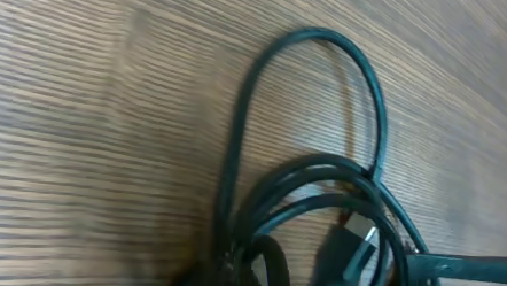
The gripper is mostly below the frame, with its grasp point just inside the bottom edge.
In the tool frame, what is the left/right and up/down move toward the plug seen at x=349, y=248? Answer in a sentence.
It's 5.9 centimeters right and 5.8 centimeters down in the gripper's frame.
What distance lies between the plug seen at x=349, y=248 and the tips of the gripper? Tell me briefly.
Approximately 11.3 centimeters.
